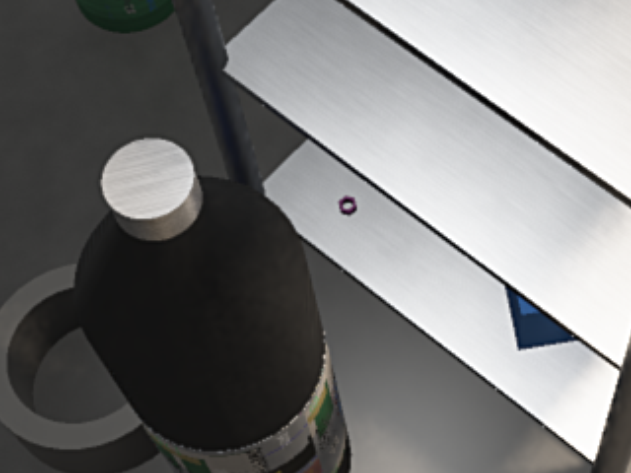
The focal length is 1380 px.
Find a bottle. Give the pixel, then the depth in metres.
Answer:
(215, 341), 0.501 metres

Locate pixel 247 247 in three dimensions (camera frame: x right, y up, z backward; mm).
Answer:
(-24, -4, -497)

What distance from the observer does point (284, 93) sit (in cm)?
66.6

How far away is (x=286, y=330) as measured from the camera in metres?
0.52

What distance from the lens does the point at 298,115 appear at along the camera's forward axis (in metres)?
0.66

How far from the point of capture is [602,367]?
2.411 ft

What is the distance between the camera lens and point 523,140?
25.29 inches

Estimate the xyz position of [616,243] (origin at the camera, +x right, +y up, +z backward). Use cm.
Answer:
(13.6, -0.3, -61.4)

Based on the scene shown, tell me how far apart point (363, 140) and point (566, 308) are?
126 mm

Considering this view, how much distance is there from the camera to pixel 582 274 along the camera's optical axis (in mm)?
609

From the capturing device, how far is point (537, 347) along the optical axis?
2.440ft

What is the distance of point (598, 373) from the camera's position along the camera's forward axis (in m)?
0.73
